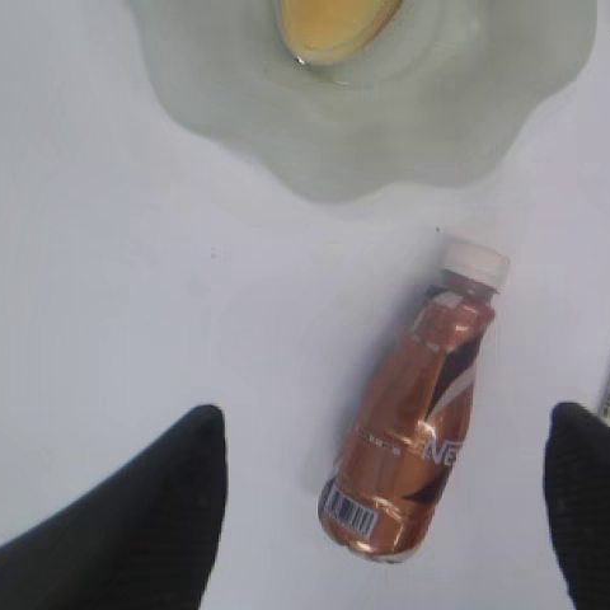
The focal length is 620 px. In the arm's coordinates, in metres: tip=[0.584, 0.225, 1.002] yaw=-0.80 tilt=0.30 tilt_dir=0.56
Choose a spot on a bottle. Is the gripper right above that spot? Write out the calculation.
Bottle: at (412, 412)
Spot straight below the gripper: (353, 311)
Error right in the picture ≈ 0.027 m
Error up in the picture ≈ -0.043 m
Picture right, in the arm's axes = (cos(yaw), sin(yaw)) = (cos(-0.80), sin(-0.80)) = (0.697, -0.717)
Picture up, in the arm's axes = (-sin(yaw), cos(yaw)) = (0.717, 0.697)
Move = error right × picture right + error up × picture up = 0.027 × (0.697, -0.717) + (-0.043) × (0.717, 0.697) = (-0.012, -0.049) m
New position = tip + move = (0.584, 0.225) + (-0.012, -0.049) = (0.572, 0.176) m
Length of the move = √((-0.012)² + (-0.049)²) = 0.050 m
Lined up (within 0.02 m)? 0.050 ≥ 0.02, so no
